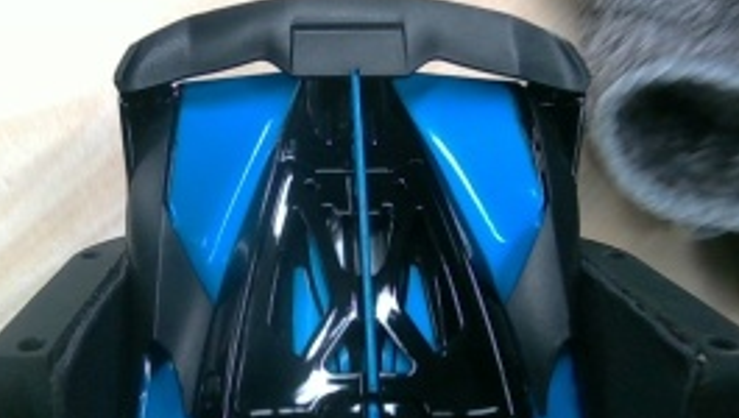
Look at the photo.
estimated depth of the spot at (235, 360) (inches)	3
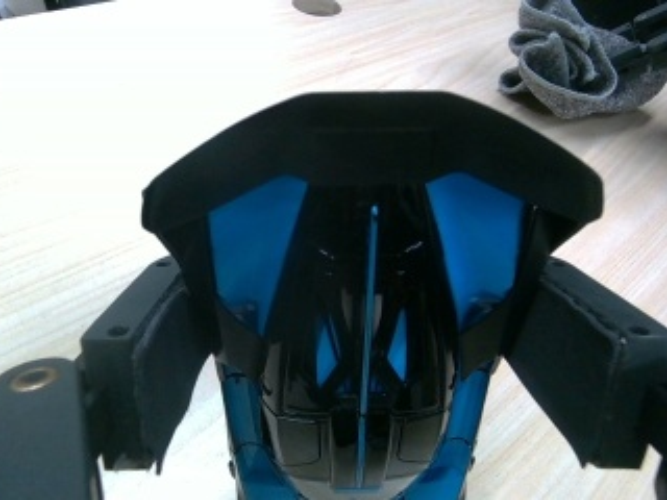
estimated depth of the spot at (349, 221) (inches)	3
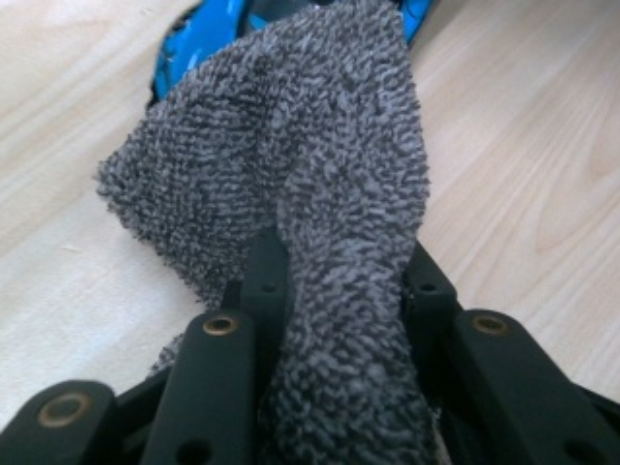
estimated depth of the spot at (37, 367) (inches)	5
